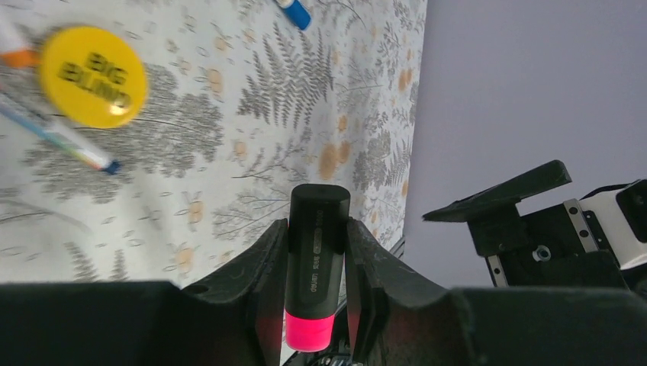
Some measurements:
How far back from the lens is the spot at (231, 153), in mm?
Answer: 264
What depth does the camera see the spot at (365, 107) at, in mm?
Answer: 473
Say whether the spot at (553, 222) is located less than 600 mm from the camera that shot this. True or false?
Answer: true
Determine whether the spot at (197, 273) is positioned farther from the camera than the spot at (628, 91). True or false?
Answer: false
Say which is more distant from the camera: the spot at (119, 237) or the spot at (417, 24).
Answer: spot at (417, 24)
